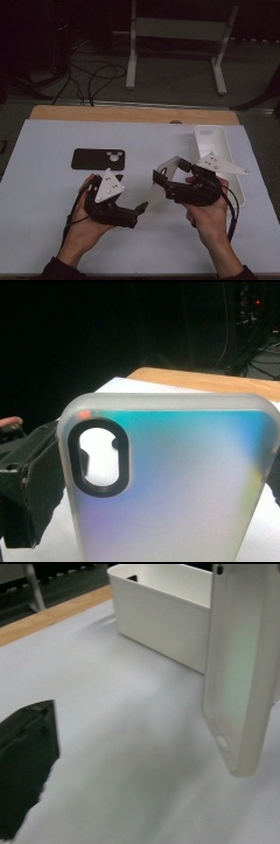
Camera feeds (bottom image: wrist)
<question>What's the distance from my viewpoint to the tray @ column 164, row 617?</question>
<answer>Approximately 0.318 m</answer>
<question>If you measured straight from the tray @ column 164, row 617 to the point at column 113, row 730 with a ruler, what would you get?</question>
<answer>Approximately 0.156 m</answer>
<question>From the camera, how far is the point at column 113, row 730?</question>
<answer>Approximately 0.276 m</answer>
